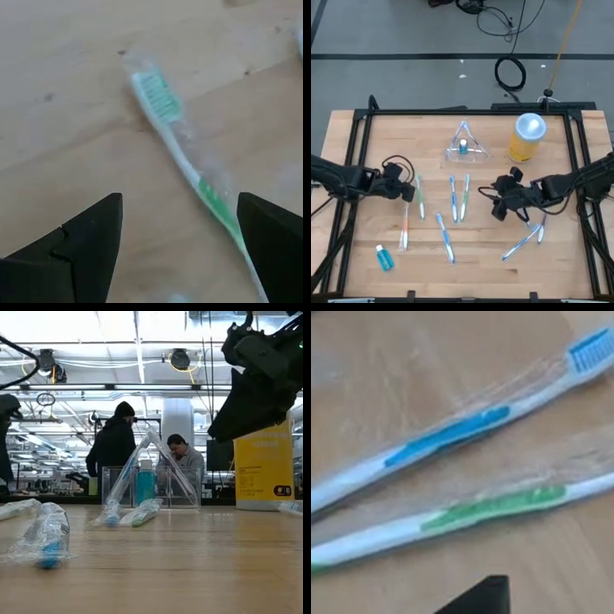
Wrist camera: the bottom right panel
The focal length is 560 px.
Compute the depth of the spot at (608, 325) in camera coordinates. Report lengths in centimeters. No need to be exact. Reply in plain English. The camera is separated from the spot at (608, 325) by 26 centimeters.
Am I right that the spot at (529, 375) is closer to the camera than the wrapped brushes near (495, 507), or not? nope
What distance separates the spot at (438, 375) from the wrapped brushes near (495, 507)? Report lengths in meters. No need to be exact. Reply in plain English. Between the spot at (438, 375) and the wrapped brushes near (495, 507), the distance is 0.08 meters.
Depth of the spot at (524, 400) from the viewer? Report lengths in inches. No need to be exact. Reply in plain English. In this image, the depth of the spot at (524, 400) is roughly 10 inches.
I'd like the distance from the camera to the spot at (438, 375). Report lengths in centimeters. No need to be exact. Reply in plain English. The distance between the lens and the spot at (438, 375) is 28 centimeters.
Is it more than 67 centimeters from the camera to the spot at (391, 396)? nope
